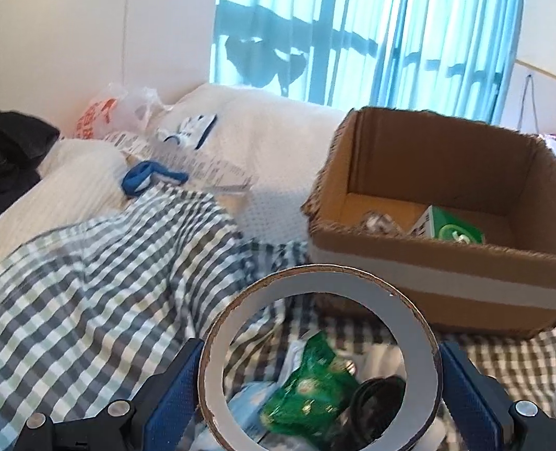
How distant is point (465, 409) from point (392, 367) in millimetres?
166

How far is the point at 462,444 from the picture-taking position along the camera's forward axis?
184mm

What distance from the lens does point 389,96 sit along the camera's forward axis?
2.087 m

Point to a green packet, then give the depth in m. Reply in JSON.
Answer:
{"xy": [313, 385], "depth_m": 0.200}

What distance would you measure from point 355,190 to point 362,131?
0.095 m

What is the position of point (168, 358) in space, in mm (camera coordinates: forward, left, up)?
(219, 86, -98)

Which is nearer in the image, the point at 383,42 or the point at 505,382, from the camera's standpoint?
the point at 505,382

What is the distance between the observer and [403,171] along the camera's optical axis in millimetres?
415

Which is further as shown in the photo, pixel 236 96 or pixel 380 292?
pixel 236 96

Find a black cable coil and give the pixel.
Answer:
(376, 395)

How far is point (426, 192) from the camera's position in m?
0.422

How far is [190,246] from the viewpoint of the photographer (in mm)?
338

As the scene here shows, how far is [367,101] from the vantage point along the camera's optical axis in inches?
80.87

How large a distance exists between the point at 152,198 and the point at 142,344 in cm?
26.0

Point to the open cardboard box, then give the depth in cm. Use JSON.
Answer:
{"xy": [459, 275], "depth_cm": 21.8}

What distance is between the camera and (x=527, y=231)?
1.076 feet

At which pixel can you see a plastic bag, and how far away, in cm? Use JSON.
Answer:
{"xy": [109, 113], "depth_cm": 59.8}

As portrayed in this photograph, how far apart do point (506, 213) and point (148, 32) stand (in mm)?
936

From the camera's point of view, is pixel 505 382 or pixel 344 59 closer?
pixel 505 382

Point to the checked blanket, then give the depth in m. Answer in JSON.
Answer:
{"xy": [73, 306], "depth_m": 0.211}

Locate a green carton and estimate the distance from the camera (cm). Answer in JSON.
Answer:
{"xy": [454, 228], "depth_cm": 28.9}

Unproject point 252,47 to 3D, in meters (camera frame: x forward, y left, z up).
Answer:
(1.140, 0.121, 0.707)

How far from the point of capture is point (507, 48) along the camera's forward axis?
142.3cm
